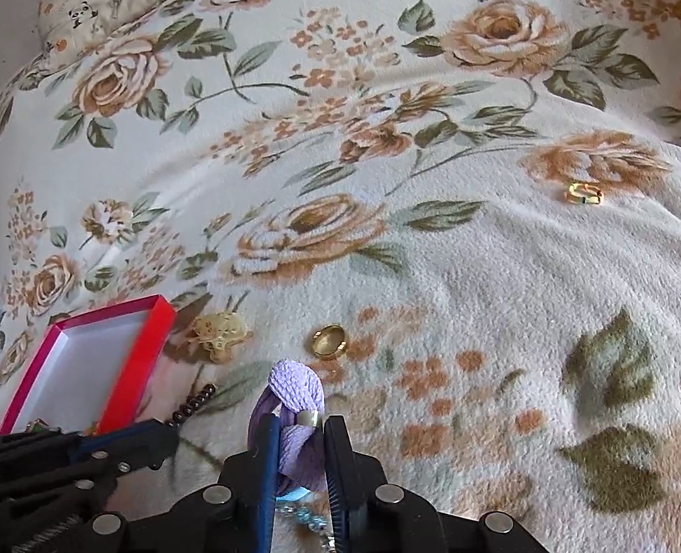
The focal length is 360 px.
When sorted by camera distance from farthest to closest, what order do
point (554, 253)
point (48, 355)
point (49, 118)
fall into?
point (49, 118) → point (48, 355) → point (554, 253)

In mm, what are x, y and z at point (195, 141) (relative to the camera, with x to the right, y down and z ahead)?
(-207, -208, 486)

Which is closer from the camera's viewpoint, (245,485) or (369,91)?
(245,485)

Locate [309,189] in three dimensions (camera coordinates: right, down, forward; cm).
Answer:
(-3.1, -9.2, 37.6)

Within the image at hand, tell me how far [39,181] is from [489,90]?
0.729 meters

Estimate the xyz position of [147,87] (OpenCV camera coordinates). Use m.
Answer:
(-0.283, -0.308, 0.453)

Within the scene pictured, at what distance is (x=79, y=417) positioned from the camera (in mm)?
257

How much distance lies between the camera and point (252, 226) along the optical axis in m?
0.363

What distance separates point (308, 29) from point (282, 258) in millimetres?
365

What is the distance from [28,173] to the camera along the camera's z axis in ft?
1.527

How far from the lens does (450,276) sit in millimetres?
218

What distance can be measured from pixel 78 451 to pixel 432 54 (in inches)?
21.80

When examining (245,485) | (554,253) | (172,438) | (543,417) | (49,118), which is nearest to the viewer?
(245,485)

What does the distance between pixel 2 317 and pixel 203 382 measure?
0.718 metres

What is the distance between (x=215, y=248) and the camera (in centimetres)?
36.6

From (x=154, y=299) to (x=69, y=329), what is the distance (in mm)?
175

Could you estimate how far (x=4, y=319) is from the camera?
54.3cm

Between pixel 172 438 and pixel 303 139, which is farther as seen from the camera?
pixel 303 139

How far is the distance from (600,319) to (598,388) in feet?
0.129

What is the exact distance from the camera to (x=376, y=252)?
0.859 feet

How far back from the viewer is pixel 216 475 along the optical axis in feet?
0.575

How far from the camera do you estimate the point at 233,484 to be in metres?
0.075
